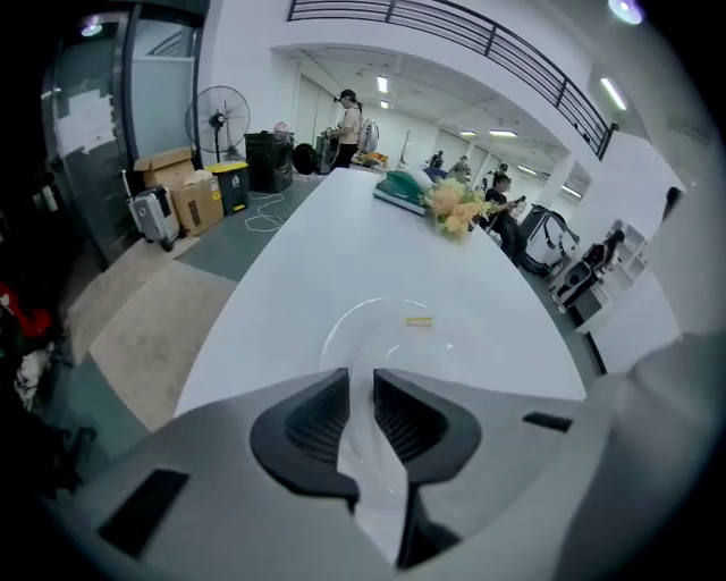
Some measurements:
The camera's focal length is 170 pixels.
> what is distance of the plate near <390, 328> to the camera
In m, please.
approximately 0.193 m
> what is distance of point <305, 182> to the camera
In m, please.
approximately 2.836 m
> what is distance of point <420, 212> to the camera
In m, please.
approximately 0.431 m
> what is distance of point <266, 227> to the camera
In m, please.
approximately 1.559 m
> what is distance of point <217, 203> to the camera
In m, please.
approximately 1.365 m
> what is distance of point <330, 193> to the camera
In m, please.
approximately 0.431 m
